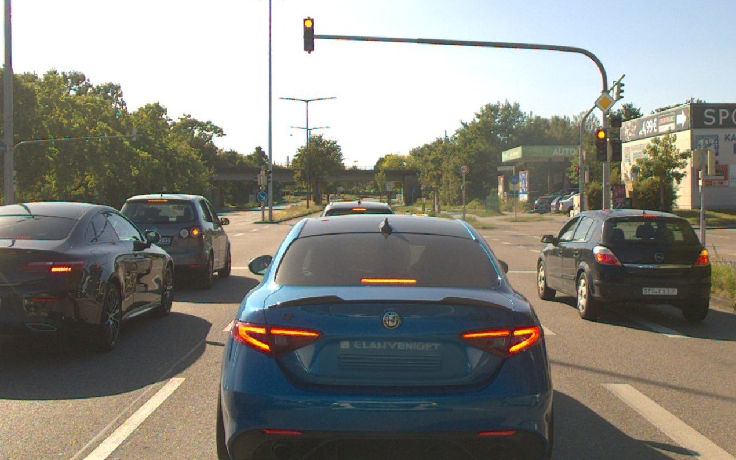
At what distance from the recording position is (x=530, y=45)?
24.6m

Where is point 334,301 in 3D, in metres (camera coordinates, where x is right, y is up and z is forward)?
(-0.16, -0.33, 4.55)

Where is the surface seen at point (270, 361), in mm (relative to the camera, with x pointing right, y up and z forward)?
(-480, -618, 4665)

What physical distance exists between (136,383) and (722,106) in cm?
5296

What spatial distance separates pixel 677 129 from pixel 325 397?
56.6 meters

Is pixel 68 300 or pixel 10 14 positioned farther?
pixel 10 14

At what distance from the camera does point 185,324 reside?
1162cm

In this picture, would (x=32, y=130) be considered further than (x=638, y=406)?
Yes

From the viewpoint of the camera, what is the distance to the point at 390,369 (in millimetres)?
4620

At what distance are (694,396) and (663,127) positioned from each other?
5532 cm

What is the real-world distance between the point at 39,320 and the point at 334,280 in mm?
4842

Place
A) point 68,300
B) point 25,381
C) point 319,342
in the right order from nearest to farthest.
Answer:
point 319,342 < point 25,381 < point 68,300

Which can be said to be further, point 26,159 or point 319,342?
point 26,159

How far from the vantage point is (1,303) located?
28.0 feet

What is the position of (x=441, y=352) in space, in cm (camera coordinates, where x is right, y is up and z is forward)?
(36, -57, 458)

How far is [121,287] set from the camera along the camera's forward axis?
389 inches

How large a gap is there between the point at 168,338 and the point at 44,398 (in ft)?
9.11

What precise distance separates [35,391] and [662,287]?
7.71 metres

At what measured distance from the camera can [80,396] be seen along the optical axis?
23.9 feet

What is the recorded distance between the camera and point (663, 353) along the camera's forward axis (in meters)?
9.75

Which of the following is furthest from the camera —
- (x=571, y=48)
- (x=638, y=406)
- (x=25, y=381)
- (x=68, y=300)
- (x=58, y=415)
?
(x=571, y=48)

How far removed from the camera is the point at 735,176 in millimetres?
55150

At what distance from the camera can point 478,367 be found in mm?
4598
